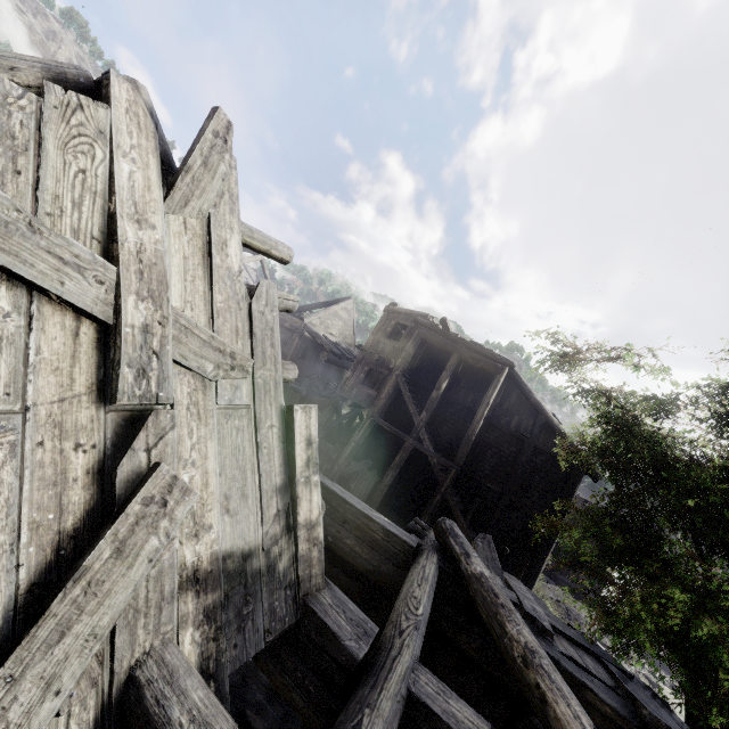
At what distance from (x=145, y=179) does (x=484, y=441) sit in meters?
18.6

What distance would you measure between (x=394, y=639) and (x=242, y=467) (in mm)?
2324

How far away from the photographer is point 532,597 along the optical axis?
6805mm

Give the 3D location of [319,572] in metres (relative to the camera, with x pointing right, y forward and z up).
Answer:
(-0.45, 3.66, -2.09)

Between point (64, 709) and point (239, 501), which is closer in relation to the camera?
point (64, 709)

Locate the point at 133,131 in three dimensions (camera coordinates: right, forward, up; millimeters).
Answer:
(-1781, 2814, 1799)

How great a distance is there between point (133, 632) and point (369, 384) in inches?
813

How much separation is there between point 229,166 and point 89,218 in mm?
1407

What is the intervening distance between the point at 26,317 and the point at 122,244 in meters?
0.76

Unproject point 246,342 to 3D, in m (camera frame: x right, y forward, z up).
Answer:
(-1.10, 3.41, 0.21)

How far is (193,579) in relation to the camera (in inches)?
102

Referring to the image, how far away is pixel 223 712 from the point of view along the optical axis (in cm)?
215

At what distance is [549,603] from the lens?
2089cm

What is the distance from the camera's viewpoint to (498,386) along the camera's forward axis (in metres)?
17.1

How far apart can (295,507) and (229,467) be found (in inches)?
33.3

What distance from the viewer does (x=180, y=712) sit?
6.76 feet

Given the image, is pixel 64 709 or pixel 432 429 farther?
pixel 432 429

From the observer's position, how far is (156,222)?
9.20ft

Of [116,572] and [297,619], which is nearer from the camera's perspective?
[116,572]

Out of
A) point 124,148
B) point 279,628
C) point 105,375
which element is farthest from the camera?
point 279,628

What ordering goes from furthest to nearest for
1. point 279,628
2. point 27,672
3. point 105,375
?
1. point 279,628
2. point 105,375
3. point 27,672

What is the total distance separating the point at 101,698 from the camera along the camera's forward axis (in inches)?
80.8

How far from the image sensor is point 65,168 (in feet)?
7.73
